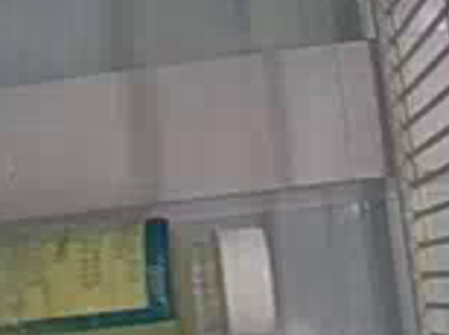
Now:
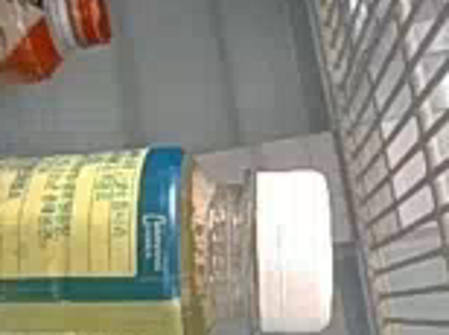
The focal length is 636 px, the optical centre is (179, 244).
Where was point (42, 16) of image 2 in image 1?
out of view
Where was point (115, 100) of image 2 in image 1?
out of view
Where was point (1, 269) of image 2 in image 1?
moved
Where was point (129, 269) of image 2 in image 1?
moved
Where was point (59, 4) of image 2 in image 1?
out of view
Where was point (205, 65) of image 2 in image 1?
out of view
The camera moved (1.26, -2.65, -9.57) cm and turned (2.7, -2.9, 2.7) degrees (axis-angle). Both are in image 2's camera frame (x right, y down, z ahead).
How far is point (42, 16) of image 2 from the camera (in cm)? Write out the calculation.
Match in image 1: out of view, so can't triangulate
Estimated depth ~ 35.0 cm
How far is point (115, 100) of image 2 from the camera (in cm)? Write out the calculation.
Match in image 1: out of view, so can't triangulate
Estimated depth ~ 50.4 cm
